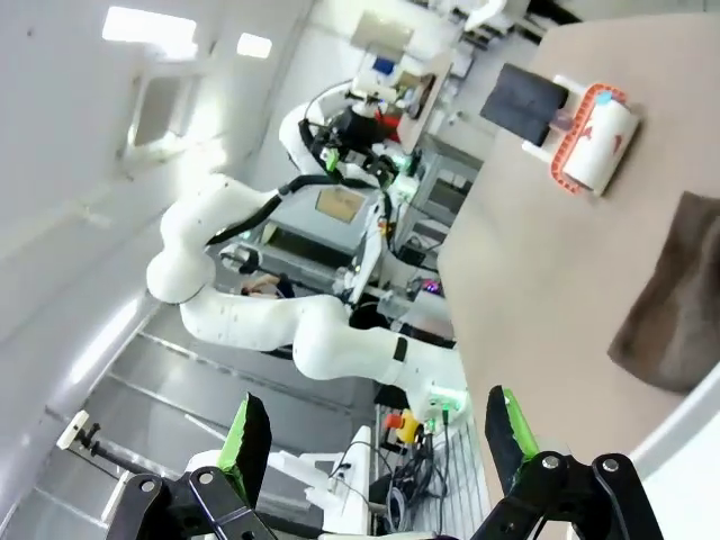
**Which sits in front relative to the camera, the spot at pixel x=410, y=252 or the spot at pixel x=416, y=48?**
spot at pixel x=410, y=252

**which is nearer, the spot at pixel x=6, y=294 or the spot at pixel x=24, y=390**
spot at pixel x=6, y=294

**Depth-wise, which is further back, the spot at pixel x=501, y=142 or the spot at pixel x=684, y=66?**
spot at pixel x=501, y=142

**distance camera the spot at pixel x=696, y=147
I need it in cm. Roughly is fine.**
27

